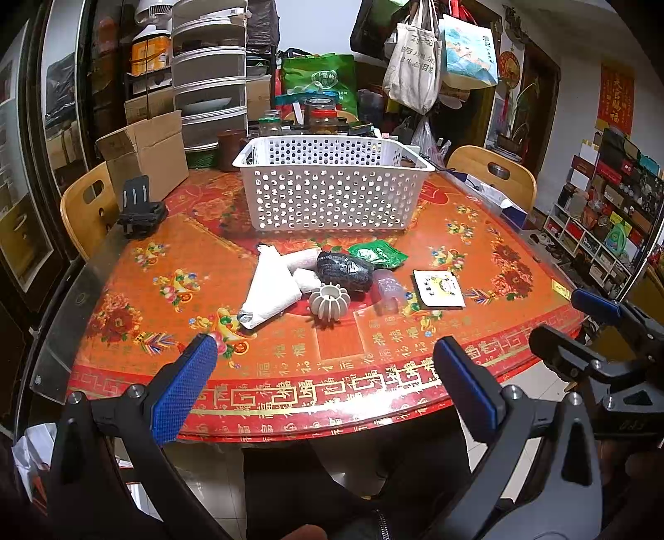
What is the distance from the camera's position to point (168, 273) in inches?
12.79

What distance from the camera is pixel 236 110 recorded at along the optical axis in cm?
65.7

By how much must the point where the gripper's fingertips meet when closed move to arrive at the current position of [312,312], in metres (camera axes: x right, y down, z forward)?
(-0.013, 0.018, 0.137)

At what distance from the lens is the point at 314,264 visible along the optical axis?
0.312 meters

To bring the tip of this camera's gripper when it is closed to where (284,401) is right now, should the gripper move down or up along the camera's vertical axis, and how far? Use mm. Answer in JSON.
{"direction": "down", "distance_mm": 91}

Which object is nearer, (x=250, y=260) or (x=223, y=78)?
(x=250, y=260)

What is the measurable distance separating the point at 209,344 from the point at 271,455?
40.4 centimetres

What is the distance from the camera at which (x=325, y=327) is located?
0.276m

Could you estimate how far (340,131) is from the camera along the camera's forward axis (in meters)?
0.807

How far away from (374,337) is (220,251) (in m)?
0.257

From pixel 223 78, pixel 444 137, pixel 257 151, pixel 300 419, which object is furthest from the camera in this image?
pixel 444 137

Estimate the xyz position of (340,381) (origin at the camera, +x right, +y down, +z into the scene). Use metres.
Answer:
(0.014, 0.113, 0.226)

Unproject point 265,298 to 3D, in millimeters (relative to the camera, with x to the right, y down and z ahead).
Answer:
(-63, 38, 265)

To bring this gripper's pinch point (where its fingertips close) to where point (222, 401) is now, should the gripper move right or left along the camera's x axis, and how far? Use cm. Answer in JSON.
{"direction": "left", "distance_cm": 9.5}

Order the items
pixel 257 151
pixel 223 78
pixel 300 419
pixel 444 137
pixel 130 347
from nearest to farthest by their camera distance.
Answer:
pixel 300 419, pixel 130 347, pixel 257 151, pixel 223 78, pixel 444 137

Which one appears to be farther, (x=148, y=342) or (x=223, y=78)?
(x=223, y=78)

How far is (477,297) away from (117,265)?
57.4cm

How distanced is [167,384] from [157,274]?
0.322 m

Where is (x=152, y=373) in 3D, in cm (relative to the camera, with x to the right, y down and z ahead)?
(-18.3, 11.8, 20.7)

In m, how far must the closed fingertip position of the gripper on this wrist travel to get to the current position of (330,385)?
0.123

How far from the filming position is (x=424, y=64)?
0.771 metres

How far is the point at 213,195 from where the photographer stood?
540mm

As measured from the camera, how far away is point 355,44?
0.832 meters

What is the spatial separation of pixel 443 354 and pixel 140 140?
0.603 meters

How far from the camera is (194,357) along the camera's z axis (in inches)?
3.41

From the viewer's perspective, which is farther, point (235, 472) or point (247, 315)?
point (235, 472)

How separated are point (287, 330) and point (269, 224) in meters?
0.185
